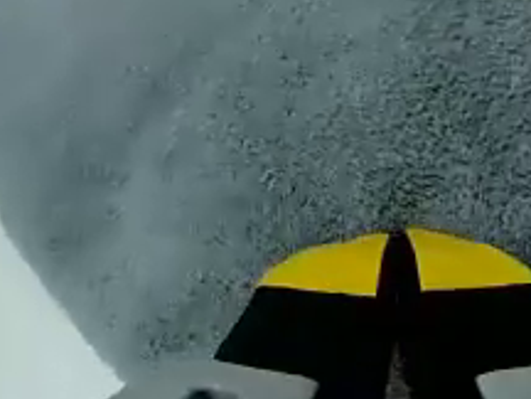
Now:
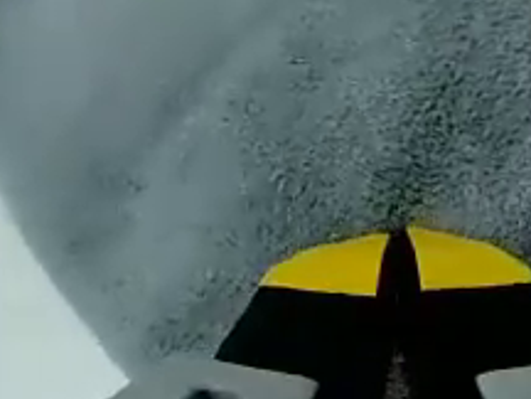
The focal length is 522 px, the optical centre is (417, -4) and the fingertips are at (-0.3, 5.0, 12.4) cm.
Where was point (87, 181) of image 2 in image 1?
[68, 172]
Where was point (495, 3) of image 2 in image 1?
[488, 1]
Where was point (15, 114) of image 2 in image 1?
out of view
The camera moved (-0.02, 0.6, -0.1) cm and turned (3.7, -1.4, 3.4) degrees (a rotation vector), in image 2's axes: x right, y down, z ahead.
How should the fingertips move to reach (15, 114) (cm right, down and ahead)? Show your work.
Match in image 1: out of view, so can't triangulate
Depth by eye ≈ 15.8 cm
Right of the camera ≈ -16.0 cm
Down from the camera ≈ 4.7 cm
From the fingertips = (right, down, depth) − fingertips = (-16.0, 4.7, 15.8) − (-0.3, 5.0, 12.4) = (-15.7, -0.3, 3.4) cm
Would the fingertips close on that exact spot? no
